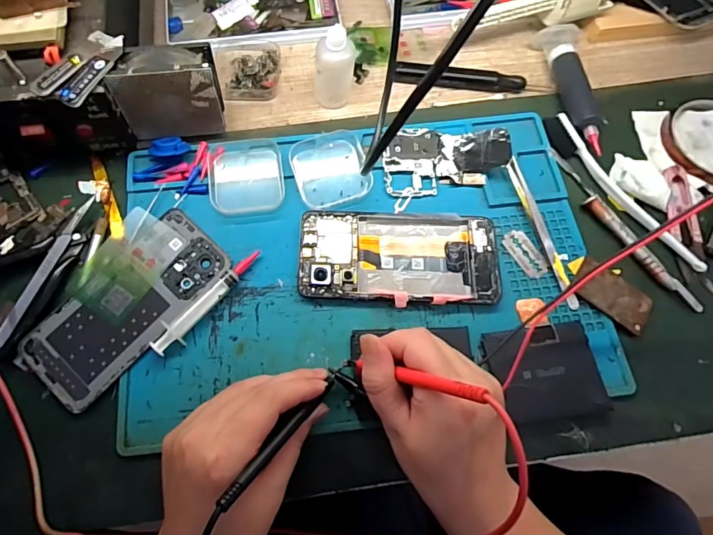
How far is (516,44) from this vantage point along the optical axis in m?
0.449

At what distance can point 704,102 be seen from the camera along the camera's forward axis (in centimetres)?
44.0

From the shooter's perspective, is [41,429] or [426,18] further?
[426,18]

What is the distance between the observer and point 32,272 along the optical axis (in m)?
0.321

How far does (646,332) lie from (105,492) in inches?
16.21

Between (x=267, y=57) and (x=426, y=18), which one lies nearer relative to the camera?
(x=267, y=57)

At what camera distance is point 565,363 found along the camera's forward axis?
0.353 m

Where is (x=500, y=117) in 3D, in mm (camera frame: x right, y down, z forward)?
(130, -140, 415)

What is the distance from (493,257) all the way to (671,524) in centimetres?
46.8

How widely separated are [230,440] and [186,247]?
0.160 metres

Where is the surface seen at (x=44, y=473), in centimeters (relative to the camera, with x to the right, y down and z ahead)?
(-20.9, 13.7, 28.3)

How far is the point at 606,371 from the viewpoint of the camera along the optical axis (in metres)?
0.356

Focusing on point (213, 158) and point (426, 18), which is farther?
point (426, 18)

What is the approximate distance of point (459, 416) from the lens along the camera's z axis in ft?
0.858

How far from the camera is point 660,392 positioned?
35.8cm

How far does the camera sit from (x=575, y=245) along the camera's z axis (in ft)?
1.266

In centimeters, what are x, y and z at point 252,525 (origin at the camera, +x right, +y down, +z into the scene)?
(-6.3, 15.1, 26.7)

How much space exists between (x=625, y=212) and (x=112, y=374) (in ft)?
1.428

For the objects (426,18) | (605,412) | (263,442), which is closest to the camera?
(263,442)

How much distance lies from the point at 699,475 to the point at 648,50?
1.071 meters

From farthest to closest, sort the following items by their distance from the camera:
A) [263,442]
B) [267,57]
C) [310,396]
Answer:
[267,57]
[310,396]
[263,442]

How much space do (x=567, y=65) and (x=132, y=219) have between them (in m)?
0.420

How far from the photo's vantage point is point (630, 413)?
1.156 ft
